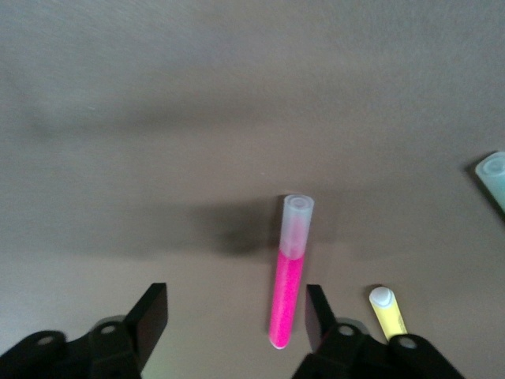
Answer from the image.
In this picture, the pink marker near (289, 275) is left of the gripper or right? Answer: The pink marker near (289, 275) lies to the gripper's right.
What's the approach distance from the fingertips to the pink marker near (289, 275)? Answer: The along-axis distance from the fingertips to the pink marker near (289, 275) works out to 2.5 centimetres.
